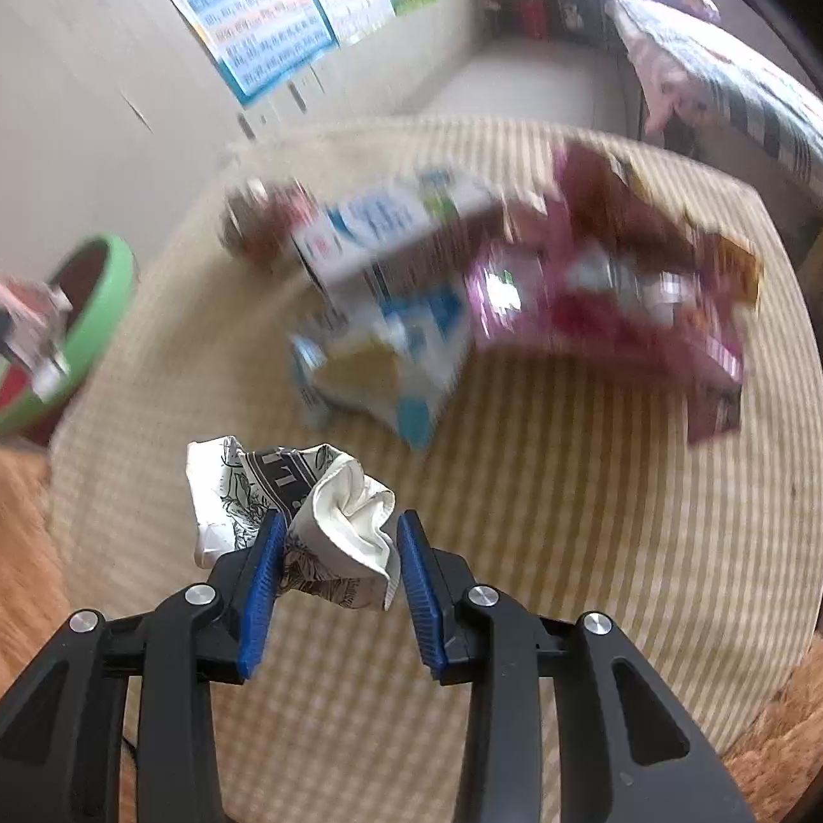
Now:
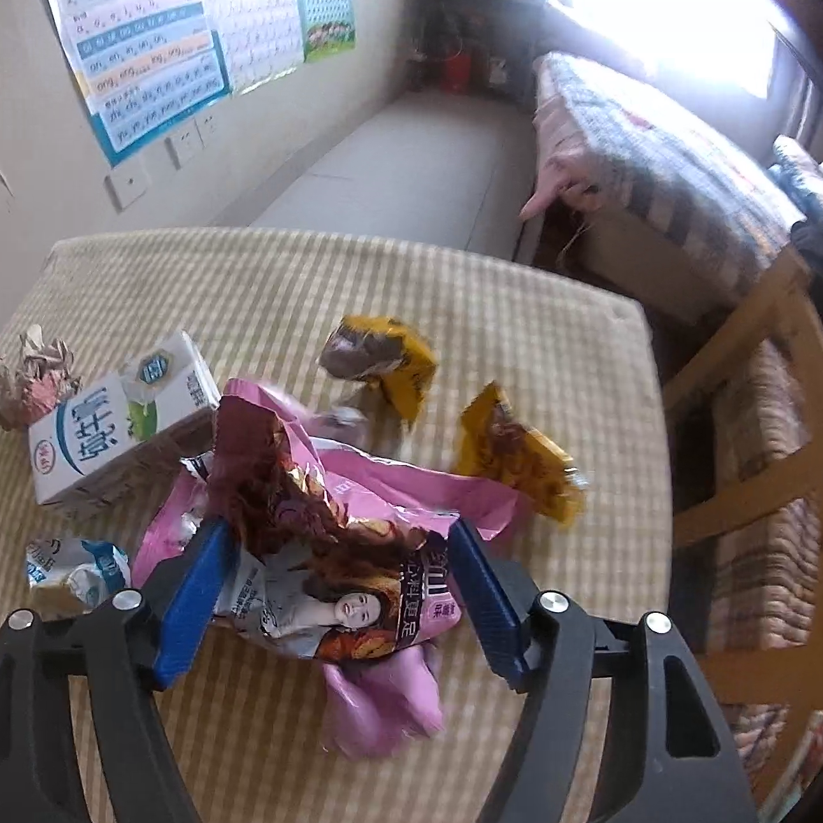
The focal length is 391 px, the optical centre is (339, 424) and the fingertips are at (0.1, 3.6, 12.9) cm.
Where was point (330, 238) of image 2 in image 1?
[521, 125]
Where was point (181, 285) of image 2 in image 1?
[400, 154]
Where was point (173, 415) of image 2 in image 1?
[472, 206]
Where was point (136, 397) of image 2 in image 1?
[426, 195]
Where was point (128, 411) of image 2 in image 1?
[422, 203]
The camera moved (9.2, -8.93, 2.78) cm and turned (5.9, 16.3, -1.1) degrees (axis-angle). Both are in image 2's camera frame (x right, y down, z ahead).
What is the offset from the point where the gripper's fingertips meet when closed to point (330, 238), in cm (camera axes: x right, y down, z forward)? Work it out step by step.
Match in image 1: (521, 125)
Lens distortion: too large to triangulate
Depth ≈ 26.6 cm
Right of the camera ≈ -0.6 cm
Down from the camera ≈ -13.8 cm
Offset = (right, down, depth) − fingertips = (-0.6, -13.8, 26.6) − (0.1, 3.6, 12.9) = (-0.7, -17.4, 13.7) cm
Between the fingers? no
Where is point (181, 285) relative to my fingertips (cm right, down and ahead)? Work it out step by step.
Match in image 1: (400, 154)
Lens distortion: too large to triangulate
Depth ≈ 25.4 cm
Right of the camera ≈ -11.4 cm
Down from the camera ≈ -10.1 cm
Offset = (right, down, depth) − fingertips = (-11.4, -10.1, 25.4) − (0.1, 3.6, 12.9) = (-11.5, -13.7, 12.5) cm
Between the fingers? no
